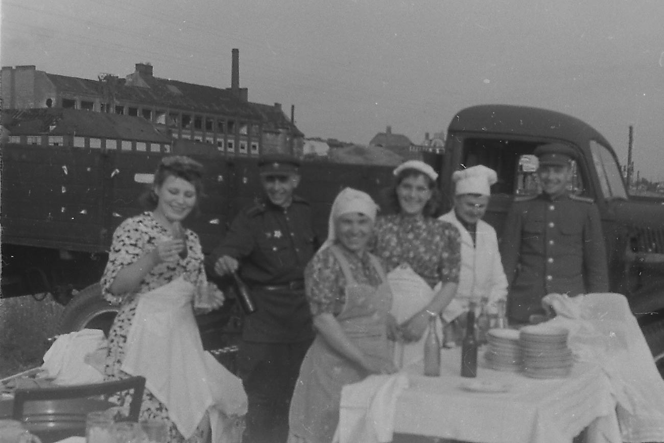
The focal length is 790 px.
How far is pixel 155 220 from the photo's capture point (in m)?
3.34

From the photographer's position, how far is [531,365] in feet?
9.47

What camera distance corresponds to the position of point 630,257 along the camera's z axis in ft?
15.8

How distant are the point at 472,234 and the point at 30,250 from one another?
3.19 metres

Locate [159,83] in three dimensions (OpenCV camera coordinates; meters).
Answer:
(-0.99, -0.80, 4.55)

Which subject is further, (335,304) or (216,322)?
(216,322)

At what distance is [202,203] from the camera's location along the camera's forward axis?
15.7ft

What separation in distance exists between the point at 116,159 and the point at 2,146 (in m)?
0.77

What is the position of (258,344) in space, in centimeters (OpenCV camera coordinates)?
(-40, 66, 424)

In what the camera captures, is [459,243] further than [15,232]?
No

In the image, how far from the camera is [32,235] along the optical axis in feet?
17.2

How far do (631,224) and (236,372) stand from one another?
255 cm

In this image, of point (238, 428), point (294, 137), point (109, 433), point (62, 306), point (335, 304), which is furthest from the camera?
point (62, 306)

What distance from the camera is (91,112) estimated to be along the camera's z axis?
15.8 ft

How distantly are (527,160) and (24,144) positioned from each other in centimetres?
317

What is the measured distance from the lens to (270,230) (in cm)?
416

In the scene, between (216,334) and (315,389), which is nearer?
(315,389)

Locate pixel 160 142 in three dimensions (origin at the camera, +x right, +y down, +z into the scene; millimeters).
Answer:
(-1052, -485, 4828)

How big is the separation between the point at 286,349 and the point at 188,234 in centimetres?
110

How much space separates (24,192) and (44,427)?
334 cm

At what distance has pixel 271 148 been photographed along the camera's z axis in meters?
4.59

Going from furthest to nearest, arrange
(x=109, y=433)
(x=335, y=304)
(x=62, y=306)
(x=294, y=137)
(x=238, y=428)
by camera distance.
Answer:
1. (x=62, y=306)
2. (x=294, y=137)
3. (x=238, y=428)
4. (x=335, y=304)
5. (x=109, y=433)

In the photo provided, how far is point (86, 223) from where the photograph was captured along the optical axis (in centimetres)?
509
